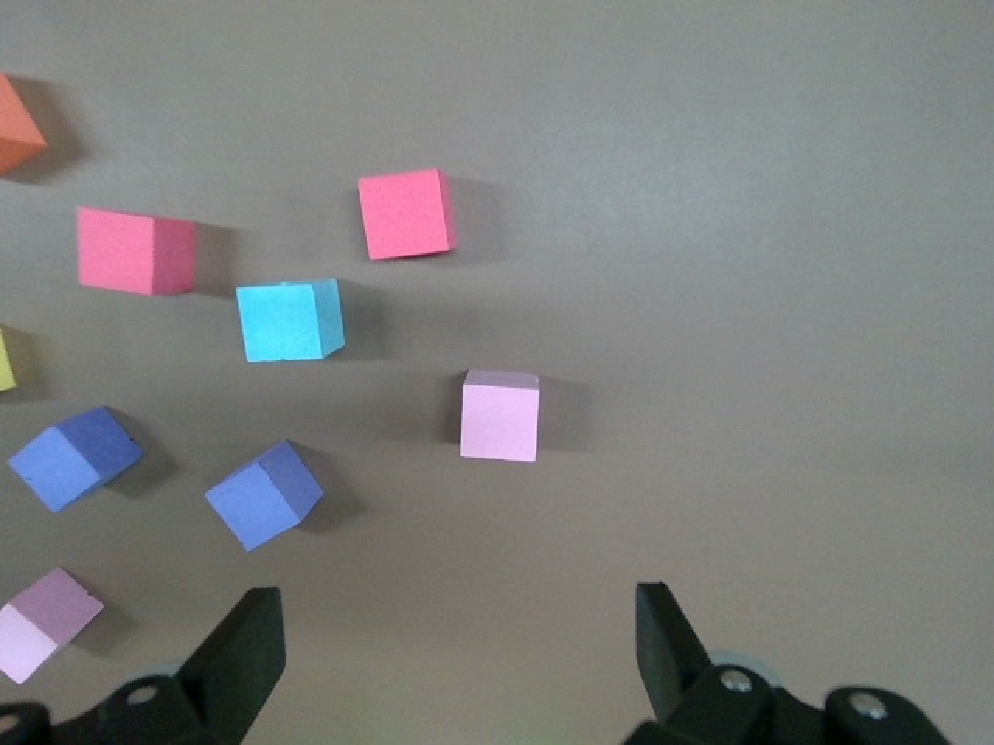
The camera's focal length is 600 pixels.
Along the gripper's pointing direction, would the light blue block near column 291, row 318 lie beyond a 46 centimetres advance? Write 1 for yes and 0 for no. 0
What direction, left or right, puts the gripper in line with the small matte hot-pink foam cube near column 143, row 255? left
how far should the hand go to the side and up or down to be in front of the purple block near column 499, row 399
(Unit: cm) 1.3 to the right; 0.5 up
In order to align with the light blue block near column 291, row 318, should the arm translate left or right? left
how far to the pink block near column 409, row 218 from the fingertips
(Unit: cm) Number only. 33.6
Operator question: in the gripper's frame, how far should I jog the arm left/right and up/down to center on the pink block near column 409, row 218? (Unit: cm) 5.4 to the left; 14.2 up
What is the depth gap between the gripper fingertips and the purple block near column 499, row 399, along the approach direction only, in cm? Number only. 30.5
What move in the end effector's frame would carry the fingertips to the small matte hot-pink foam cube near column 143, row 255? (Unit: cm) 26.3 to the left; 11.7 up; 31.7 forward
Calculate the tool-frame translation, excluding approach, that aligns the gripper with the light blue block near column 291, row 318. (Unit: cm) 14.9 to the left; 6.8 up
